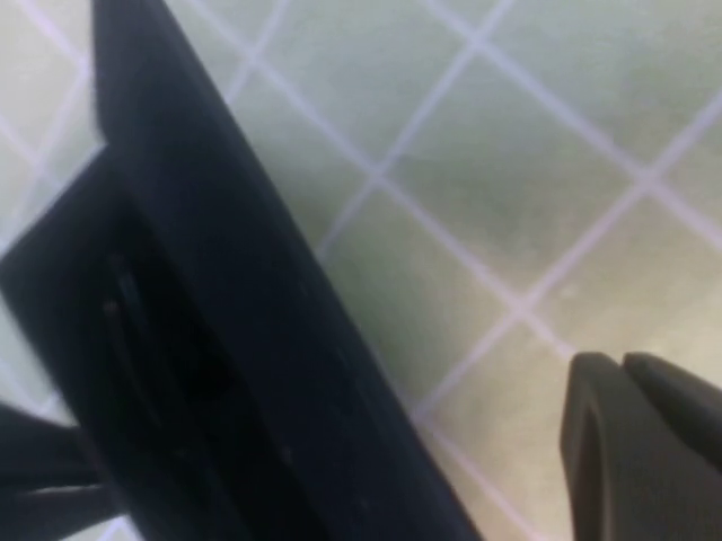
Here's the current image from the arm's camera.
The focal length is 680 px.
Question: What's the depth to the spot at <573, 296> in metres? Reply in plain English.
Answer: About 0.152 metres from the camera.

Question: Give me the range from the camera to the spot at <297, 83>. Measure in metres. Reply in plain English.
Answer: The spot at <297, 83> sits about 0.178 metres away.

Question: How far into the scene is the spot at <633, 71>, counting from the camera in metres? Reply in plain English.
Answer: It's about 0.140 metres away.

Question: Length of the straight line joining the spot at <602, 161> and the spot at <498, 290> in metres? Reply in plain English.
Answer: Looks like 0.036 metres.

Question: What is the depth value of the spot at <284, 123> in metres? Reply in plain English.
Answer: 0.182 metres from the camera.

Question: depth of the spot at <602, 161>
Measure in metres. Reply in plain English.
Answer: Roughly 0.146 metres from the viewpoint.

